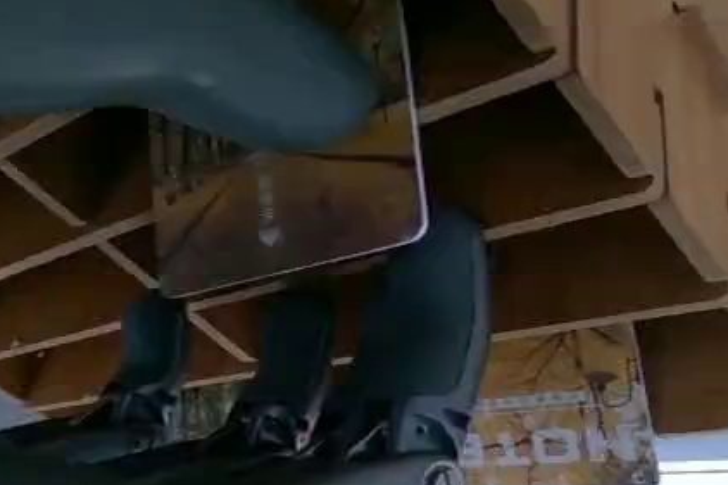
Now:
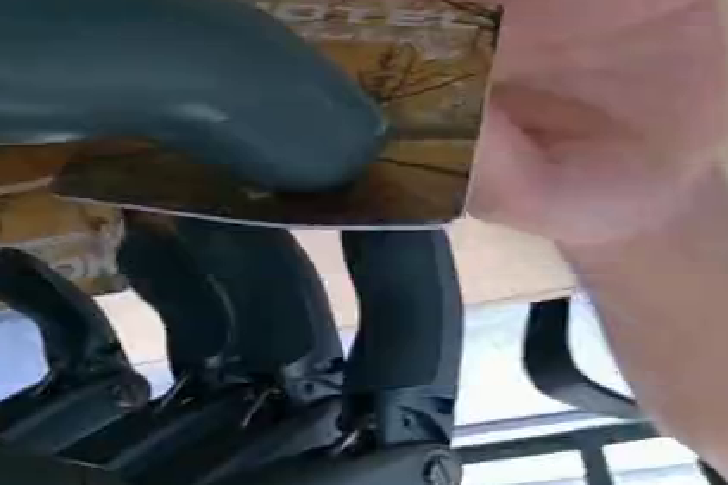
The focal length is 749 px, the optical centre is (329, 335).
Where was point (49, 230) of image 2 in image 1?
[528, 385]
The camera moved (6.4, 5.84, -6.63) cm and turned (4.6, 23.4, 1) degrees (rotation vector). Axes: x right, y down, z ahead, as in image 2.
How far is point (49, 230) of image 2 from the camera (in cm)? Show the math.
Match in image 1: (528, 385)
Lens distortion: small
Without the rotation = (528, 385) rotated by (-4.6, -23.4, -1) degrees = (218, 444)
Parallax in y = 444 - 230 = 214 px
Pixels from centre = 444 - 335 = 109 px
Depth = (focal length × move down - pixels from centre × move ahead) / parallax = (749 × 5.84 - 109 × (-6.63)) / 214 = (4374.16 - (-722.67)) / 214 = 5096.83 / 214 = 23.8 cm
